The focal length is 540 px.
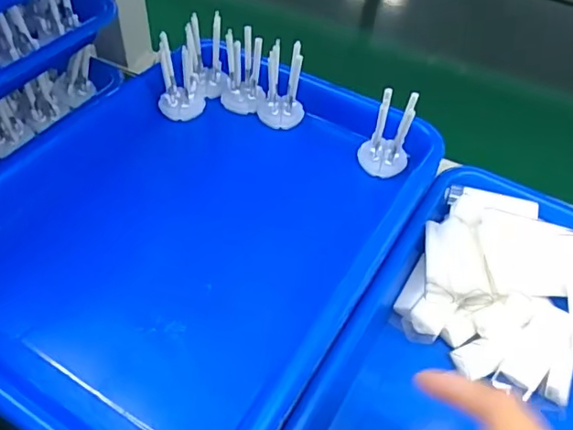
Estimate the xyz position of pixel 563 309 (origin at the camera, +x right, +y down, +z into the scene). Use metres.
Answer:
(0.179, 0.061, 0.346)

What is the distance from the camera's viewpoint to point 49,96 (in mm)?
454

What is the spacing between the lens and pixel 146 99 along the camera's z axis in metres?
0.443

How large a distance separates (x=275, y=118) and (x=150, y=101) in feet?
0.344

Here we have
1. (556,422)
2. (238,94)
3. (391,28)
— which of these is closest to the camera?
(556,422)

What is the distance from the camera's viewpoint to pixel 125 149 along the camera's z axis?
42.3 centimetres

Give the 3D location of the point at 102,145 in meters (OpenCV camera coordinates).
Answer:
(-0.143, -0.054, 0.417)

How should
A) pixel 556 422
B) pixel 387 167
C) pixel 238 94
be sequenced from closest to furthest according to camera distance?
pixel 556 422, pixel 387 167, pixel 238 94

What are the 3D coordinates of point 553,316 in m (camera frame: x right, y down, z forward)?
(0.172, 0.065, 0.346)

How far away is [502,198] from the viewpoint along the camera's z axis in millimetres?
403

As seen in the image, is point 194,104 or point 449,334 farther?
point 194,104

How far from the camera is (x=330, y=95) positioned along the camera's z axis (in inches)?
17.40

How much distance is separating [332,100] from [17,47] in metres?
0.242

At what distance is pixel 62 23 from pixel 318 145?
0.730 ft

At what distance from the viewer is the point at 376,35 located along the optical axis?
4.210 feet

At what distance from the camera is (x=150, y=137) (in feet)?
1.425

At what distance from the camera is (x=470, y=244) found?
37.0 centimetres

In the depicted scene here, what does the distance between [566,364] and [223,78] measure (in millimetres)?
335

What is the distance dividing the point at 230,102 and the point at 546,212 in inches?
10.45

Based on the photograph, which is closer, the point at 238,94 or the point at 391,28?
the point at 238,94

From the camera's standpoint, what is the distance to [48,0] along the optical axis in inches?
15.78

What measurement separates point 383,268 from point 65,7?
0.314 meters
